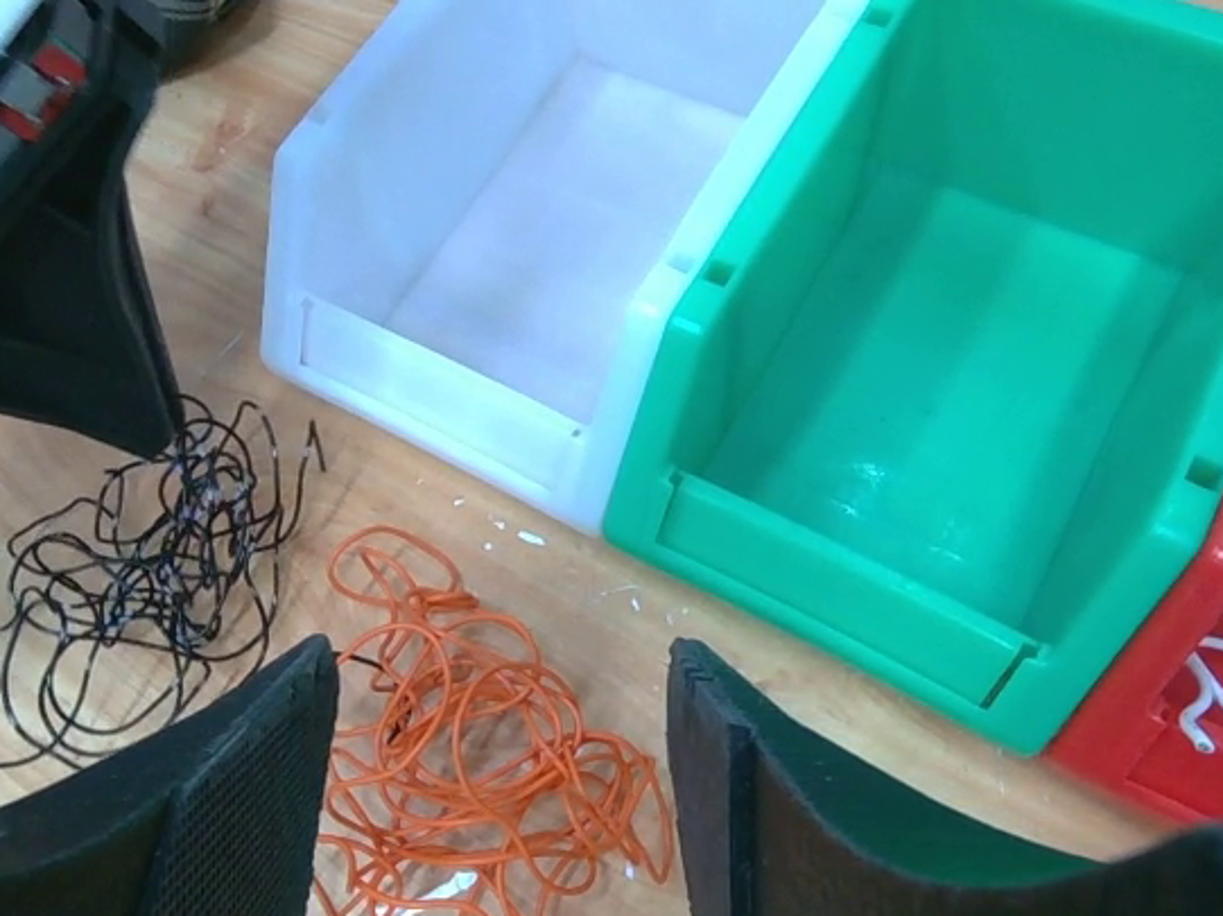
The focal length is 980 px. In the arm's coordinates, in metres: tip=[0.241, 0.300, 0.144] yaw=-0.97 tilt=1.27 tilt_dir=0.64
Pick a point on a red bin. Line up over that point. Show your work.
Red bin: pixel (1154, 747)
Spot straight below the gripper: (583, 791)
Gap right in the image ≈ 0.132 m
Gap up in the image ≈ 0.002 m
Image right, in the arm's axes = (cos(yaw), sin(yaw)) = (cos(-0.97), sin(-0.97)) = (0.565, -0.825)
Image up, in the arm's axes = (-sin(yaw), cos(yaw)) = (0.825, 0.565)
Move = gap right · image right + gap up · image up = 0.132 · (0.565, -0.825) + 0.002 · (0.825, 0.565) = (0.076, -0.108) m
New position = tip + move = (0.241, 0.300) + (0.076, -0.108) = (0.317, 0.192) m
Distance to move = √(0.076² + (-0.108)²) = 0.132 m
Lined up to begin with (within 0.02 m)? 0.132 ≥ 0.02, so no
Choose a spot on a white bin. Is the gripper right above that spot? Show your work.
White bin: pixel (430, 396)
Spot straight below the gripper: (583, 791)
Gap right in the image ≈ -0.039 m
Gap up in the image ≈ 0.104 m
Image right, in the arm's axes = (cos(yaw), sin(yaw)) = (cos(-0.97), sin(-0.97)) = (0.565, -0.825)
Image up, in the arm's axes = (-sin(yaw), cos(yaw)) = (0.825, 0.565)
Move = gap right · image right + gap up · image up = -0.039 · (0.565, -0.825) + 0.104 · (0.825, 0.565) = (0.064, 0.091) m
New position = tip + move = (0.241, 0.300) + (0.064, 0.091) = (0.305, 0.391) m
Distance to move = √(0.064² + 0.091²) = 0.111 m
Lined up (within 0.02 m)? 0.111 ≥ 0.02, so no
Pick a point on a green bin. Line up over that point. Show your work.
Green bin: pixel (860, 566)
Spot straight below the gripper: (583, 791)
Gap right in the image ≈ 0.073 m
Gap up in the image ≈ 0.046 m
Image right, in the arm's axes = (cos(yaw), sin(yaw)) = (cos(-0.97), sin(-0.97)) = (0.565, -0.825)
Image up, in the arm's axes = (-sin(yaw), cos(yaw)) = (0.825, 0.565)
Move = gap right · image right + gap up · image up = 0.073 · (0.565, -0.825) + 0.046 · (0.825, 0.565) = (0.079, -0.034) m
New position = tip + move = (0.241, 0.300) + (0.079, -0.034) = (0.320, 0.266) m
Distance to move = √(0.079² + (-0.034)²) = 0.086 m
Lined up to begin with (within 0.02 m)? 0.086 ≥ 0.02, so no
